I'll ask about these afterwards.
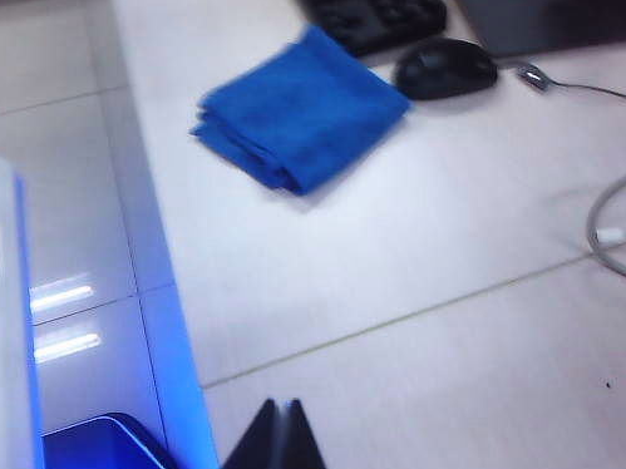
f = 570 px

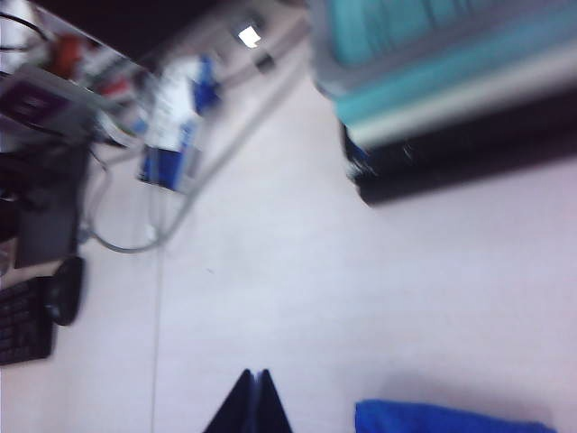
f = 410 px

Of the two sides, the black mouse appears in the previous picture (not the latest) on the right.
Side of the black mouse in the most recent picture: left.
